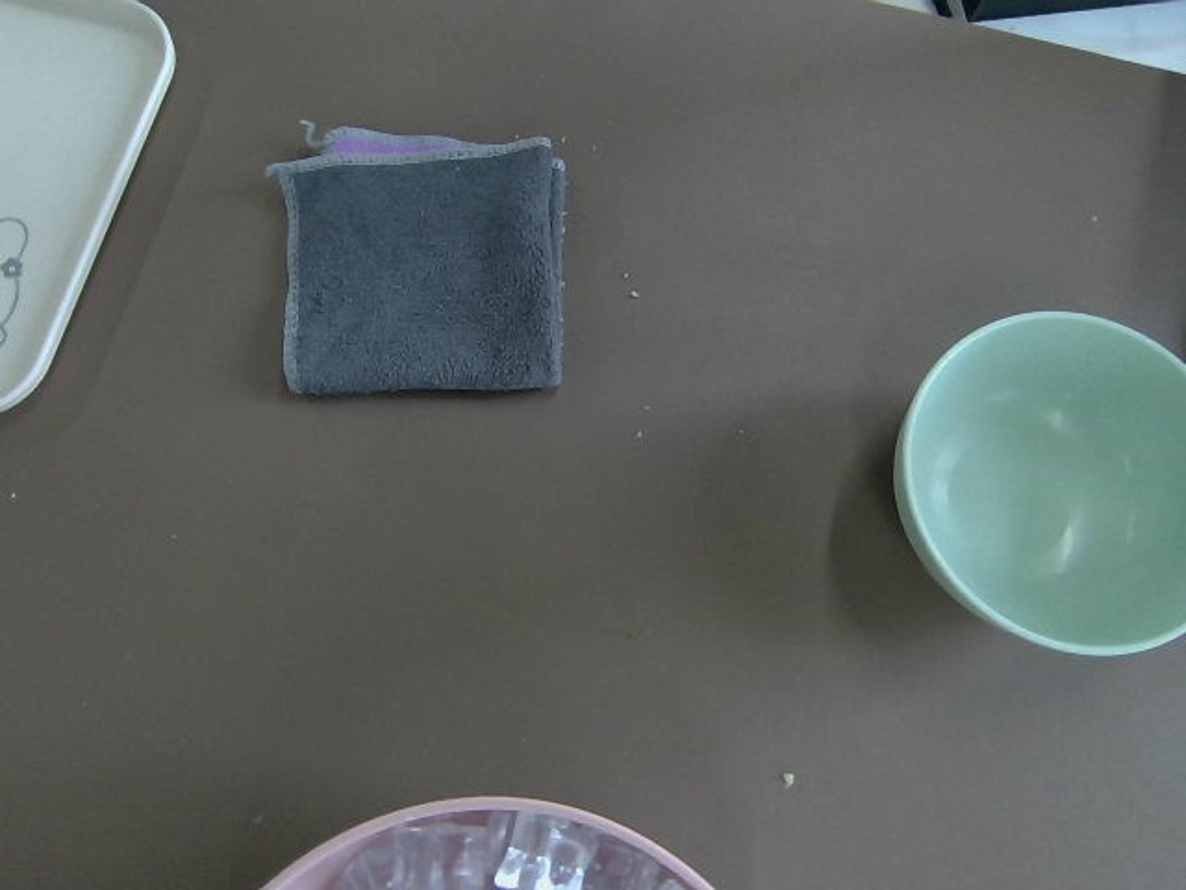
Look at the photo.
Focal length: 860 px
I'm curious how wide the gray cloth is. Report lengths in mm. 124 mm.
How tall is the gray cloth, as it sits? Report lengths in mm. 17 mm.
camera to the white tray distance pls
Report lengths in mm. 421 mm.
